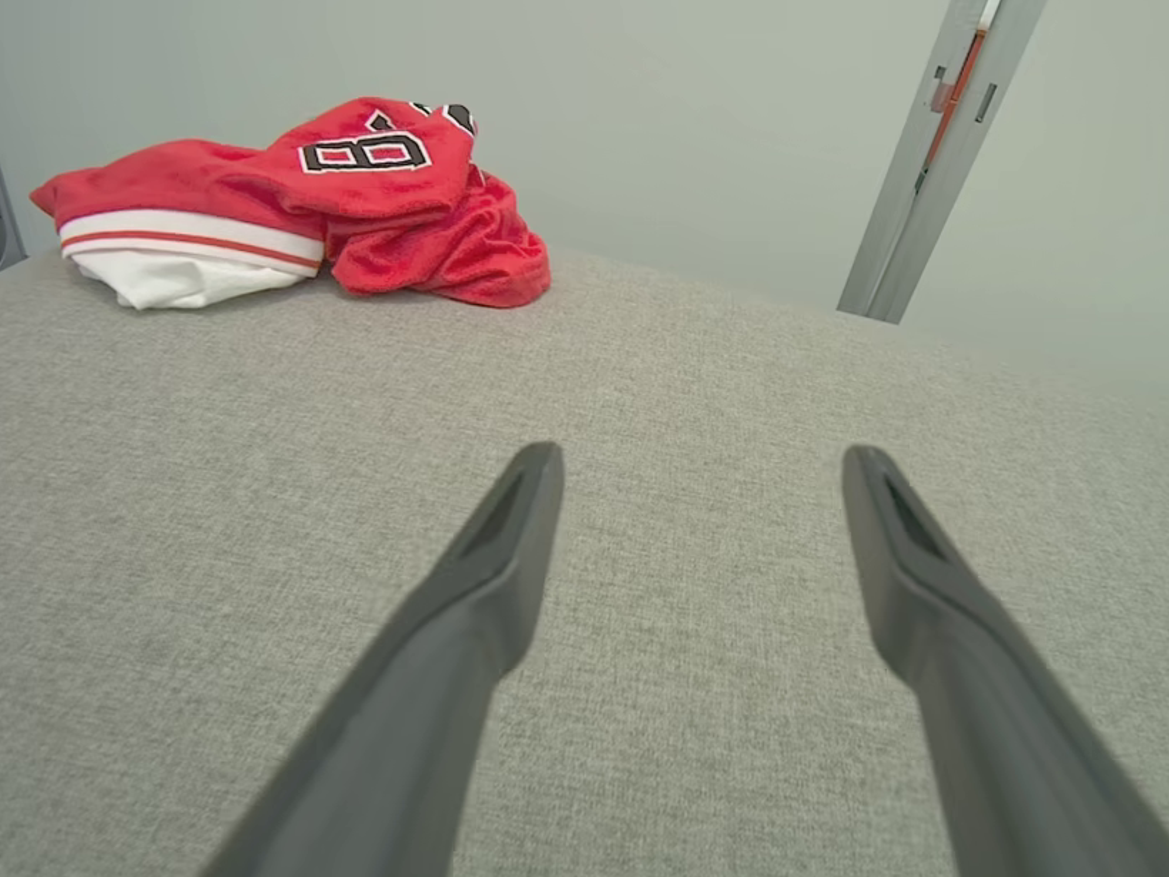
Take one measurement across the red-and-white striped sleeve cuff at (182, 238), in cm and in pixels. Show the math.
Real span ≈ 11.5 cm
Edges: (61, 228), (323, 250)
Span in pixels = √((323 − 61)² + (250 − 228)²) = 263 px
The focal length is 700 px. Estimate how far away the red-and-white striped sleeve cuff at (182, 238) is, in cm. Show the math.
Depth = focal length × real span / span in pixels = 700 × 11.5 / 263 = 30.6 cm
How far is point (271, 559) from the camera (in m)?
0.209
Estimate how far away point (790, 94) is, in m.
0.660
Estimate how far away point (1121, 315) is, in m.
0.755
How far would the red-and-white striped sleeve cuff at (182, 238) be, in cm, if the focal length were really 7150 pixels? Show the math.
Depth = focal length × real span / span in pixels = 7150 × 11.5 / 263 = 312.6 cm
